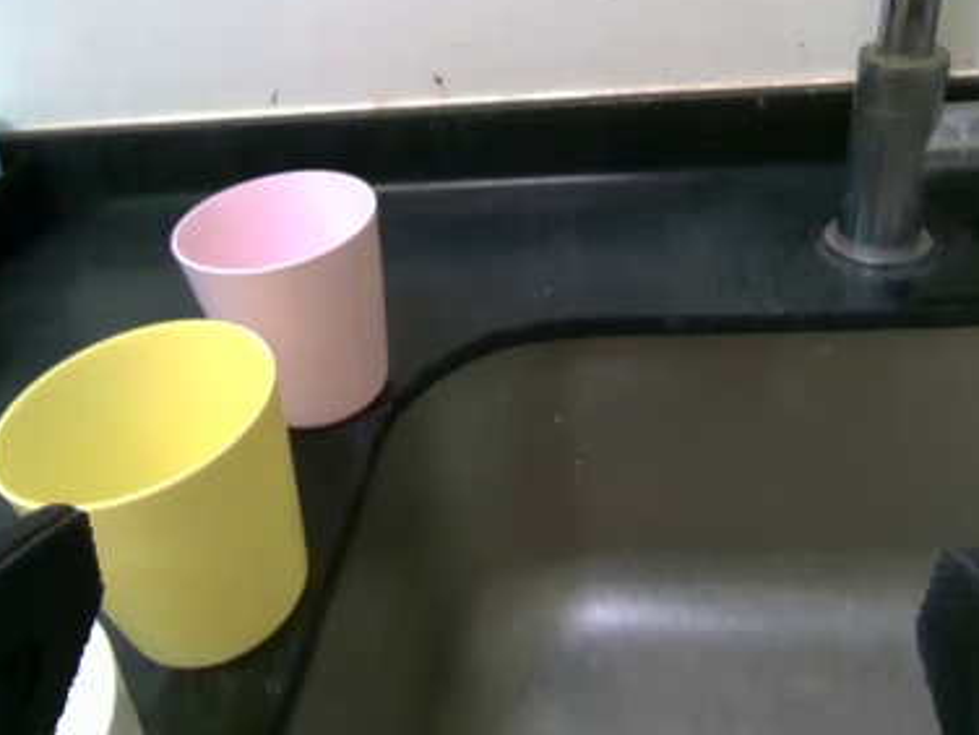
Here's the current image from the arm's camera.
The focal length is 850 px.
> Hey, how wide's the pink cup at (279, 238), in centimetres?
The pink cup at (279, 238) has a width of 6.1 cm.
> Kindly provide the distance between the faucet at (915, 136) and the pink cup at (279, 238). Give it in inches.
Taking depth into account, the faucet at (915, 136) and the pink cup at (279, 238) are 10.5 in apart.
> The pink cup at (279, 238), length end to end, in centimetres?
Along its longest axis, the pink cup at (279, 238) measures 9.8 cm.
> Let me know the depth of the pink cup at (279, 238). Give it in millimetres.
The pink cup at (279, 238) sits 338 mm from the camera.
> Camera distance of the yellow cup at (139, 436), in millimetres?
The distance between the lens and the yellow cup at (139, 436) is 262 mm.
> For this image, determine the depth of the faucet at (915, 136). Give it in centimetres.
The faucet at (915, 136) is at a depth of 35.7 cm.
